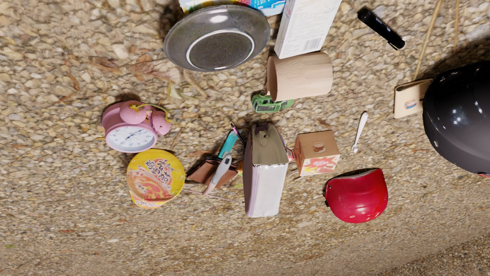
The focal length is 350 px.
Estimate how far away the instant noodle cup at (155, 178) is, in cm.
87.5
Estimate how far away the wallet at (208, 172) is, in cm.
96.1
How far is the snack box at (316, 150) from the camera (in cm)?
92.0
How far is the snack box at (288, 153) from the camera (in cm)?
96.9
